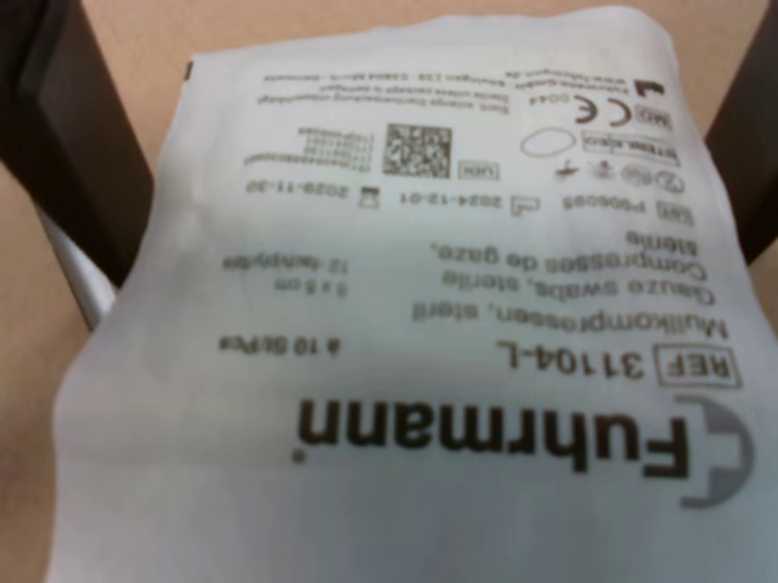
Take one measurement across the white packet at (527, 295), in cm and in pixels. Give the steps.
Physical size ≈ 6.8 cm
Endpoints: (120, 295), (753, 295)
Size in pixels = 753 − 120 = 633 px
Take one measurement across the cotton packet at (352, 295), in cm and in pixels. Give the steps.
Physical size ≈ 6.8 cm
Endpoints: (120, 295), (753, 295)
Size in pixels = 753 − 120 = 633 px
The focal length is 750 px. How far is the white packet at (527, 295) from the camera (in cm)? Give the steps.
Distance from the camera = focal length × physical size / size in pixels = 750 × 6.8 / 633 = 8.1 cm
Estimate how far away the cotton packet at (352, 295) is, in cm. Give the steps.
Distance from the camera = focal length × physical size / size in pixels = 750 × 6.8 / 633 = 8.1 cm
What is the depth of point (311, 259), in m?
0.080
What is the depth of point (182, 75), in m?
0.158
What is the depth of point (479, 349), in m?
0.073
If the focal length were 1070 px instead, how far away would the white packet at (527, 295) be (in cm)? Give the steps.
Distance from the camera = focal length × physical size / size in pixels = 1070 × 6.8 / 633 = 11.5 cm
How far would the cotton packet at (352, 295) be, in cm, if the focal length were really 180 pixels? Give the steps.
Distance from the camera = focal length × physical size / size in pixels = 180 × 6.8 / 633 = 1.9 cm
